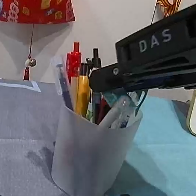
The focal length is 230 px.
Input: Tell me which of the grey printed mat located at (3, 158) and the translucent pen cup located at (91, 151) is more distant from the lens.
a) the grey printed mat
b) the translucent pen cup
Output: a
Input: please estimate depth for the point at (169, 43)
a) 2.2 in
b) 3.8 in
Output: b
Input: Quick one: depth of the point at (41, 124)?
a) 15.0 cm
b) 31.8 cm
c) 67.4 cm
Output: b
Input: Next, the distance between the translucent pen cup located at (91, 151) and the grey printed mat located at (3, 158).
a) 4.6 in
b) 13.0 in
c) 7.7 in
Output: a
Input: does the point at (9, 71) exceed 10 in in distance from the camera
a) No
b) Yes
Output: b
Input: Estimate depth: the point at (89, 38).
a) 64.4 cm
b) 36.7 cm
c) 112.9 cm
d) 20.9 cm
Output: a
